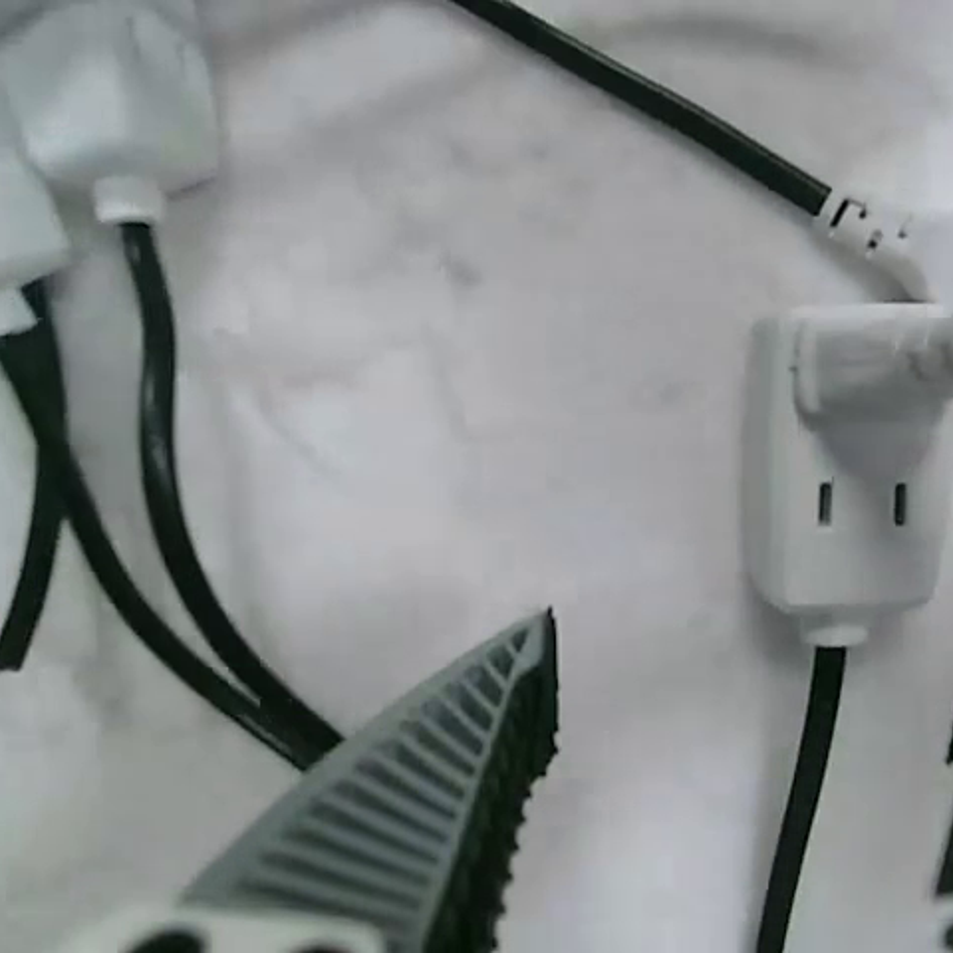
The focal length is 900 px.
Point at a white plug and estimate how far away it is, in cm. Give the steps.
Location: (854, 386)
Edges: (784, 611), (905, 305)
Span in the image = √((905 − 784)² + (611 − 305)²) = 329 px
Actual span ≈ 5.2 cm
Depth = focal length × actual span ÷ span in the image = 900 × 5.2 ÷ 329 = 14.2 cm
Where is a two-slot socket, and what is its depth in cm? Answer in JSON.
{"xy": [828, 487], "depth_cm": 14.3}
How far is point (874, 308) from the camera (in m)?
0.138
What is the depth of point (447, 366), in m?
0.155
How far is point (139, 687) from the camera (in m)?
0.175
